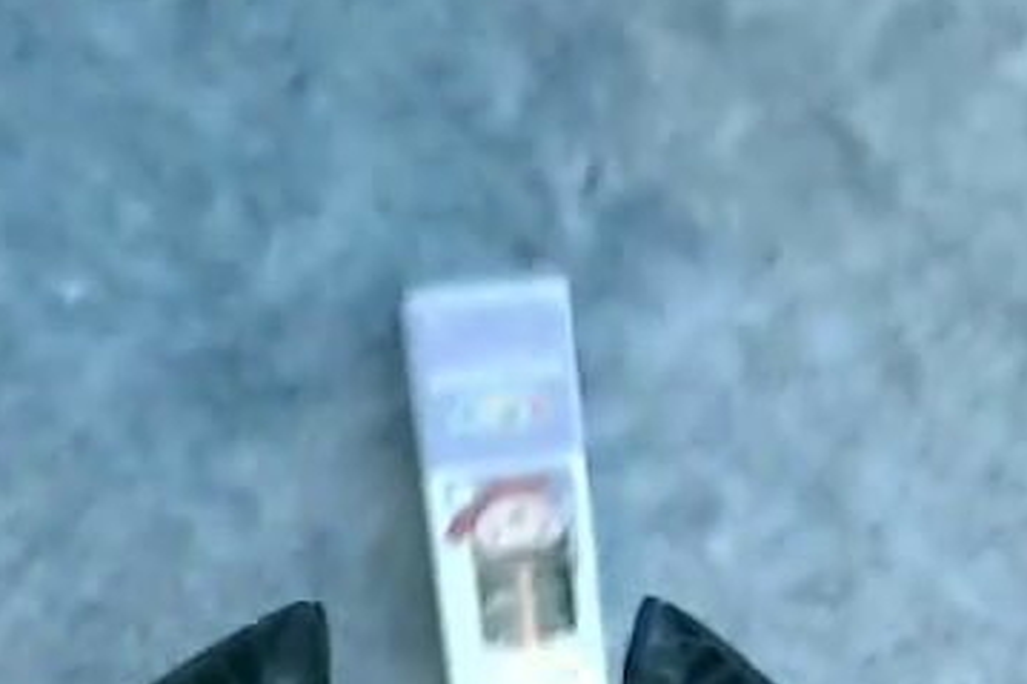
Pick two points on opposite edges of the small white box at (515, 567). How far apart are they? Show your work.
Actual size: about 2.0 cm
Endpoints: (435, 576), (594, 560)
Size in the image = sqrt((594 - 435)^2 + (576 - 560)^2) = 160 px
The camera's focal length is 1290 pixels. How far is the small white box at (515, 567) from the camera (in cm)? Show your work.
Depth = focal length * actual size / size in the image = 1290 * 2.0 / 160 = 16.1 cm
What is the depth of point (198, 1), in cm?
15.0
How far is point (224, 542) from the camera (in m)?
0.164
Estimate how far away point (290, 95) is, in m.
0.153
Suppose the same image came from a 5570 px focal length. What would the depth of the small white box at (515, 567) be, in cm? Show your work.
Depth = focal length * actual size / size in the image = 5570 * 2.0 / 160 = 69.6 cm
